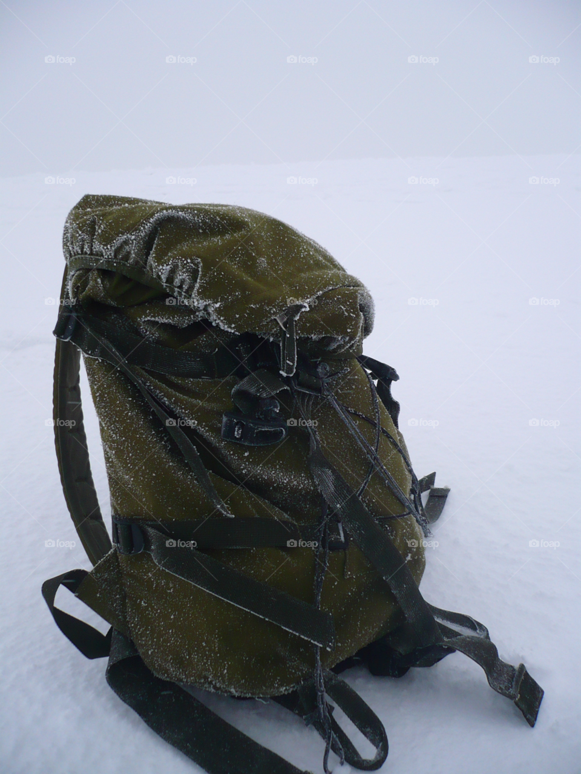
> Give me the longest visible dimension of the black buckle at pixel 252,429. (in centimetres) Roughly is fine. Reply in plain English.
I make the black buckle at pixel 252,429 about 6 cm.
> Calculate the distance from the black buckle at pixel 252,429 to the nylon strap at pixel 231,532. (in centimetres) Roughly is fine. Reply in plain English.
Straight line: 9 cm.
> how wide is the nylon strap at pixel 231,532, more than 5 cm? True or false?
false
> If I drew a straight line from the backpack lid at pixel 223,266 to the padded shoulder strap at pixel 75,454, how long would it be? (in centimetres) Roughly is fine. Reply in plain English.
roughly 31 cm
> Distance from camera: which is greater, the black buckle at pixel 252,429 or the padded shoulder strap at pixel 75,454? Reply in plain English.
The padded shoulder strap is deeper.
